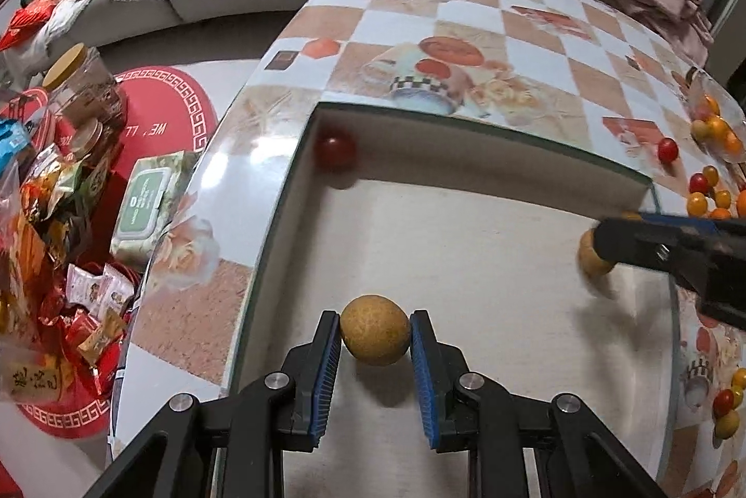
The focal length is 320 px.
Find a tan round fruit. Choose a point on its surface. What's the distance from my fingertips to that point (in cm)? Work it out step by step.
Where the fingertips would meet: pixel (375, 320), depth ≈ 13.1 cm
Tan round fruit: pixel (373, 324), depth ≈ 10.7 cm
Forward = object depth − fingertip depth = 10.7 − 13.1 = -2.4 cm
Right of the fingertips ≈ 0.0 cm
Down from the fingertips ≈ -0.5 cm
Distance = √(forward² + right² + down²) = √((-2.4)² + 0.0² + (-0.5)²) = 2.5 cm
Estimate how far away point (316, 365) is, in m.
0.09
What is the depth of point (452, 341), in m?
0.14
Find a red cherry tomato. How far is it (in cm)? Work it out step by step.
Position in the image: (336, 153)
Edges: (335, 129), (335, 171)
Size in pixels = 171 − 129 = 42 px
Physical size ≈ 2.3 cm
Distance = focal length × physical size / size in pixels = 320 × 2.3 / 42 = 17.5 cm
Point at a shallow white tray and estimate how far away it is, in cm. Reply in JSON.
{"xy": [463, 221], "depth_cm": 16.3}
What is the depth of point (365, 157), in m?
0.18
